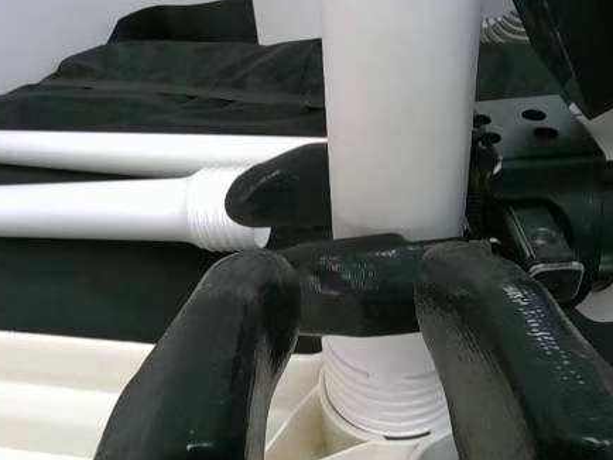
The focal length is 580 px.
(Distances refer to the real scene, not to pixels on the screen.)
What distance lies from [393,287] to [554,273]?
0.039m

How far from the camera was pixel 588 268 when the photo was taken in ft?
0.491

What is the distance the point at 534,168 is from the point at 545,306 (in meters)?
0.085

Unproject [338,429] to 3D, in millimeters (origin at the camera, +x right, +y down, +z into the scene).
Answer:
(11, 71, 202)

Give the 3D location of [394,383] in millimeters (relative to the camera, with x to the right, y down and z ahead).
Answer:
(29, 50, 188)

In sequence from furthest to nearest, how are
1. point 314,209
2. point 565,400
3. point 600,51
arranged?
point 314,209 > point 600,51 > point 565,400

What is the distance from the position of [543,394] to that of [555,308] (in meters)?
0.016

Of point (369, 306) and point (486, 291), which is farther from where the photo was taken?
point (369, 306)

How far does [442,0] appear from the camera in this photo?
0.130 meters

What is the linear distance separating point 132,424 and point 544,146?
0.426 feet

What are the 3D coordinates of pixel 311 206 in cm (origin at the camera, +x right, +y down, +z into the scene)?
(0.2, -0.8, 18.8)

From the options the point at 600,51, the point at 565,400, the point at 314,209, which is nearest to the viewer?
the point at 565,400

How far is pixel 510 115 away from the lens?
6.49 inches

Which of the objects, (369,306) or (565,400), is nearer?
(565,400)

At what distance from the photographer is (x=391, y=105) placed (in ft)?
0.463

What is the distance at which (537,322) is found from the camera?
0.223 ft

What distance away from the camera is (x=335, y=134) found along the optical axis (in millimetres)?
156

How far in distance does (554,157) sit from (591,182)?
0.011m

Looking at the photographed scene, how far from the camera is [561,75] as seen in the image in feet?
0.434

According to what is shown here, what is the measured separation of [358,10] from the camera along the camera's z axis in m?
0.135

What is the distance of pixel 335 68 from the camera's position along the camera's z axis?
147 mm

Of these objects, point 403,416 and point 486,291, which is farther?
point 403,416

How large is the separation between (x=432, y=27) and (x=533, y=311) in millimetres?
84
